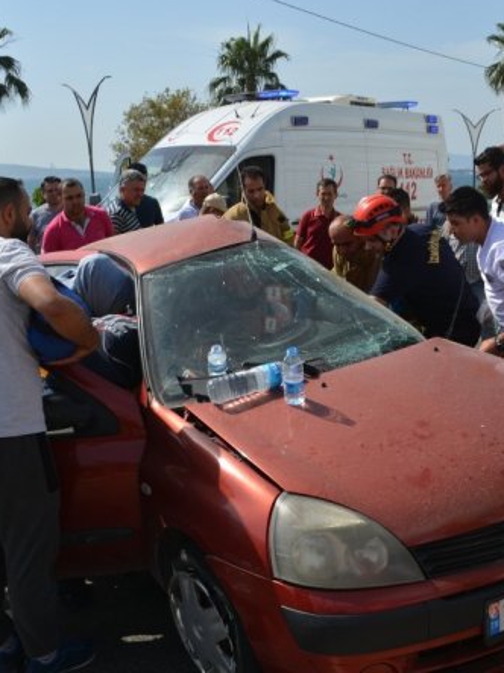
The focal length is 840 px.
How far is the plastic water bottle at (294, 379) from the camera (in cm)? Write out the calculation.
Edges: (293, 346), (293, 405)
Real span ≈ 21.5 cm
Span in the image = 405 - 346 = 59 px
Depth = focal length · real span / span in the image = 840 · 21.5 / 59 = 306.1 cm
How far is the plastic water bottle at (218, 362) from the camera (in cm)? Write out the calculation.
Edges: (215, 343), (218, 376)
Real span ≈ 12.1 cm
Span in the image = √((218 - 215)² + (376 - 343)²) = 33 px
Depth = focal length · real span / span in the image = 840 · 12.1 / 33 = 308.0 cm
